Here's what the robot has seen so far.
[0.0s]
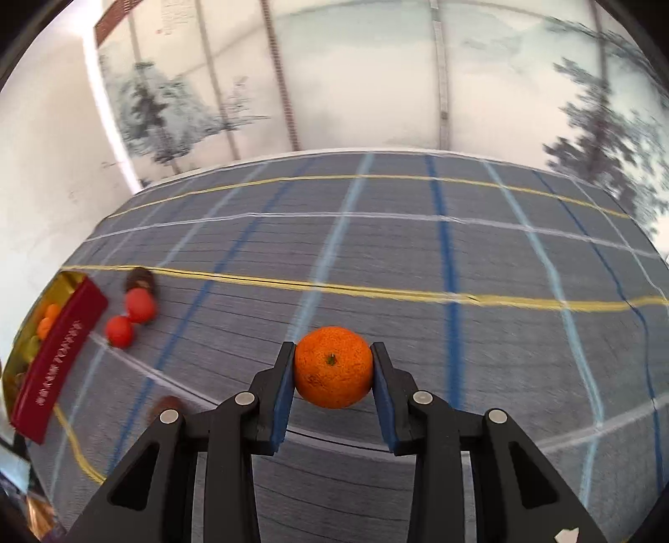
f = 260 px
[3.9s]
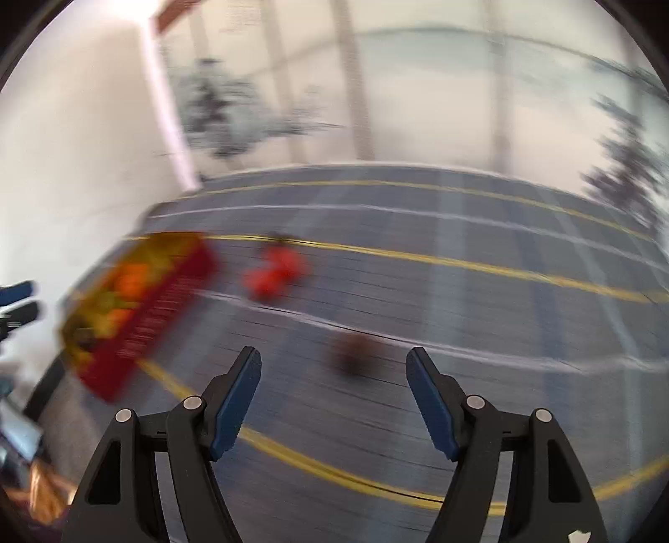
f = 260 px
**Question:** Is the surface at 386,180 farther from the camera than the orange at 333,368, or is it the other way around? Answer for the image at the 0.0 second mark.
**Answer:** the surface at 386,180

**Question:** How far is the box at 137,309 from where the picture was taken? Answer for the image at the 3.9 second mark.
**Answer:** ~7.9 inches

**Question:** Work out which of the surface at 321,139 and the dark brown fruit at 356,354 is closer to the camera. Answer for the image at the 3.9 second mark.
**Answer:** the dark brown fruit at 356,354

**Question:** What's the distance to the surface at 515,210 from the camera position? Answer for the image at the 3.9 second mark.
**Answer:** ~12.7 inches

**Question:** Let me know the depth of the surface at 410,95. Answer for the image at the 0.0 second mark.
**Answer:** ~22.7 inches

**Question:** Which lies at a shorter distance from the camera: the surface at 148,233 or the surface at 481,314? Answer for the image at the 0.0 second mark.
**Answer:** the surface at 481,314

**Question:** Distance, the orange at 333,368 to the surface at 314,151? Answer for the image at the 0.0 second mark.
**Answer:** ~19.2 inches

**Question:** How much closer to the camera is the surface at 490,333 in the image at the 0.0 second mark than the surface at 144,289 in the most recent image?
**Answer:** 5.5 inches

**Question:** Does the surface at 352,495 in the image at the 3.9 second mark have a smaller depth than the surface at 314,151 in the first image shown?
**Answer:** yes

